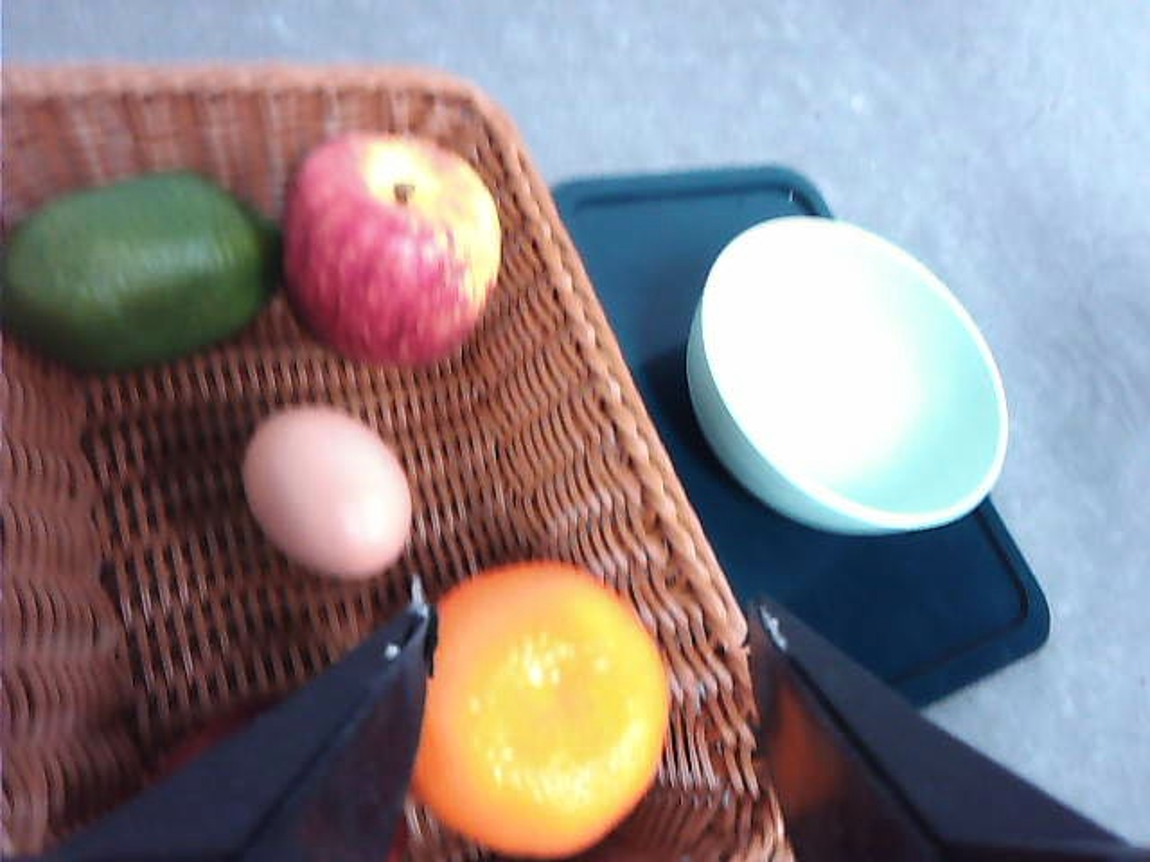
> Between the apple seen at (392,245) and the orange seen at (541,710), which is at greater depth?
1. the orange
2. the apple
2
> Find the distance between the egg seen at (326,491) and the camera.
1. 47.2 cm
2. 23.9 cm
2
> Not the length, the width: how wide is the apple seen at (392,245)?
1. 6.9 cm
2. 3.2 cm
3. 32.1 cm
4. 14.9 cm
1
